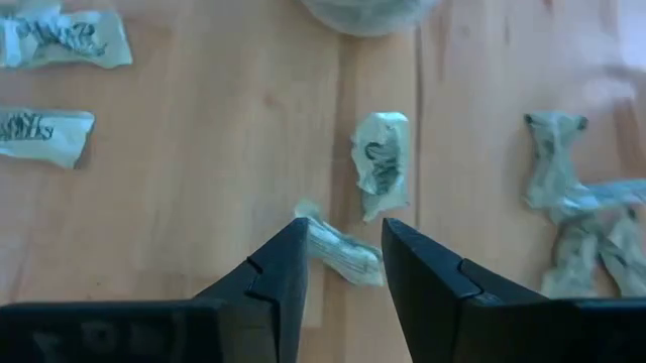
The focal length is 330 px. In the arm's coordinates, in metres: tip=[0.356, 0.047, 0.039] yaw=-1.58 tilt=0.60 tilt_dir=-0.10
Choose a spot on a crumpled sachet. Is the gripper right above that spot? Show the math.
Crumpled sachet: pixel (339, 250)
Going straight down, the gripper lands at: (337, 242)
Error right in the image: about 0.001 m
Error up in the image: about -0.003 m
Image right, in the arm's axes = (cos(yaw), sin(yaw)) = (cos(-1.58), sin(-1.58)) = (-0.009, -1.000)
Image up, in the arm's axes = (-sin(yaw), cos(yaw)) = (1.000, -0.009)
Move = error right * image right + error up * image up = 0.001 * (-0.009, -1.000) + (-0.003) * (1.000, -0.009) = (-0.003, -0.001) m
New position = tip + move = (0.356, 0.047) + (-0.003, -0.001) = (0.353, 0.046) m
Length of the move = sqrt((-0.003)^2 + (-0.001)^2) = 0.003 m
Lined up (within 0.02 m)? 0.003 < 0.02, so yes
